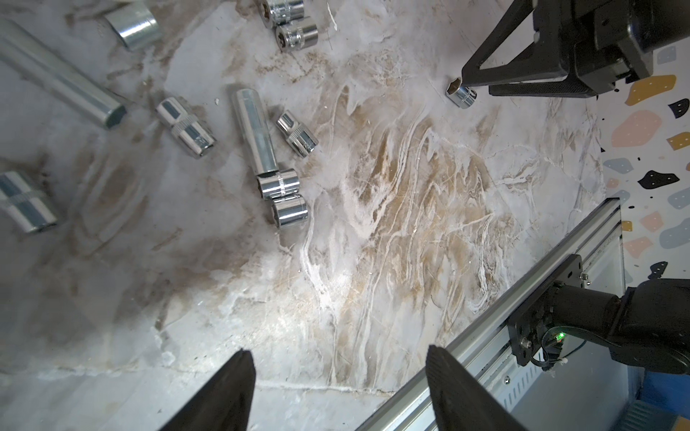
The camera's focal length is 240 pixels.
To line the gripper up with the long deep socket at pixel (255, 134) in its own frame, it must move seven centimetres up.
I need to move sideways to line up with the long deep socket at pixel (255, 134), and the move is five centimetres left.
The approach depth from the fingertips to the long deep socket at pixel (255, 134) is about nine centimetres.
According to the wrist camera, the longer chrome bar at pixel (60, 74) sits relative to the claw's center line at ten centimetres up.
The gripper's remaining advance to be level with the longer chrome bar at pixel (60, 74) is six centimetres.
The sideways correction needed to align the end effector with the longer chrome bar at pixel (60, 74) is thirteen centimetres left.
